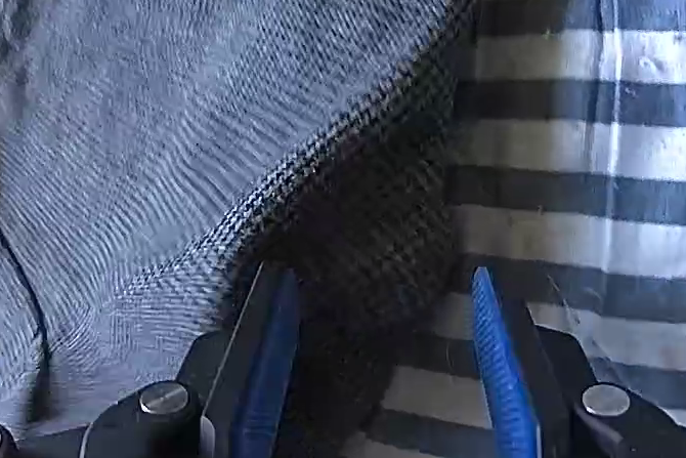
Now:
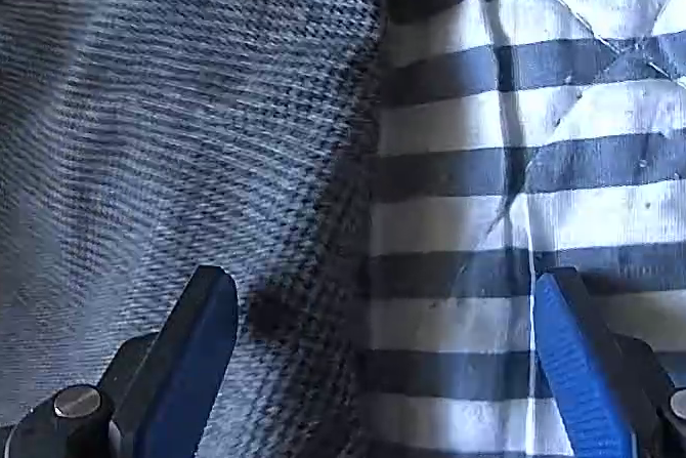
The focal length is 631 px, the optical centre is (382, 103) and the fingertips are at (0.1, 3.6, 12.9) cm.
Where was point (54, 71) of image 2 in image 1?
out of view
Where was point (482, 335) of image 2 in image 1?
[572, 60]
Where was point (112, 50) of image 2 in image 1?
out of view
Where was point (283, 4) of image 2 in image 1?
out of view
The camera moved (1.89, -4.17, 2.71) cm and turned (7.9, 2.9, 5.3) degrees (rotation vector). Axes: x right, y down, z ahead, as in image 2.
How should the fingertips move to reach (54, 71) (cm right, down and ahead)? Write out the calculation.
Match in image 1: out of view, so can't triangulate
Estimated depth ~ 18.1 cm
Right of the camera ~ -10.4 cm
Down from the camera ~ -1.0 cm
From the fingertips = (right, down, depth) - fingertips = (-10.4, -1.0, 18.1) - (0.1, 3.6, 12.9) = (-10.5, -4.6, 5.2) cm
Between the fingers? no
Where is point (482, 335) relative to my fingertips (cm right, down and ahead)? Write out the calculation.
Match in image 1: (572, 60)
Lens distortion: too large to triangulate
Estimated depth ~ 12.5 cm
Right of the camera ~ 2.1 cm
Down from the camera ~ 4.9 cm
From the fingertips = (right, down, depth) - fingertips = (2.1, 4.9, 12.5) - (0.1, 3.6, 12.9) = (2.0, 1.3, -0.4) cm
Between the fingers? maybe
